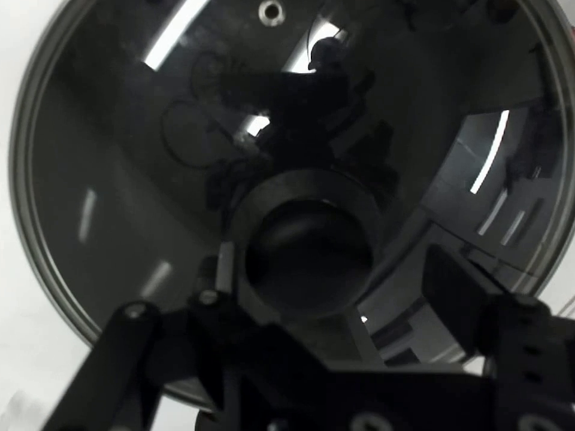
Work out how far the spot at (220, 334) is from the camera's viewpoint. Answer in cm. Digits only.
10.5
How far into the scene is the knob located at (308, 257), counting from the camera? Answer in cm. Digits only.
16.3
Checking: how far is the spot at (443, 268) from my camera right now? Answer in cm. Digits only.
15.4
